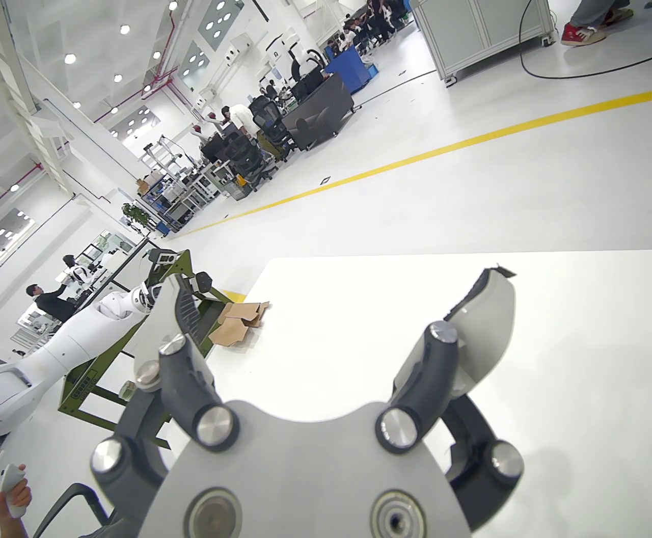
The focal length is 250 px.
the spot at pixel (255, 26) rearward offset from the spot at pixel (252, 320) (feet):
14.6
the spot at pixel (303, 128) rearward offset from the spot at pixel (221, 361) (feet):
8.0
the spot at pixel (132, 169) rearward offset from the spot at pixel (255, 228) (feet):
5.4
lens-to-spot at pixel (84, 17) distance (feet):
11.3
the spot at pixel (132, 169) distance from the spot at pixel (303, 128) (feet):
11.7
